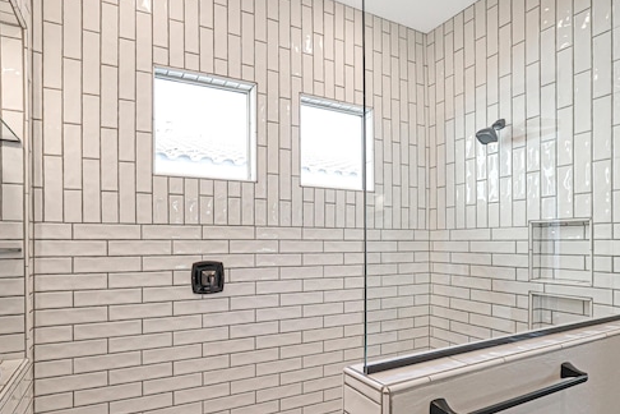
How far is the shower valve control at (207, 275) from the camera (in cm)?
173.4
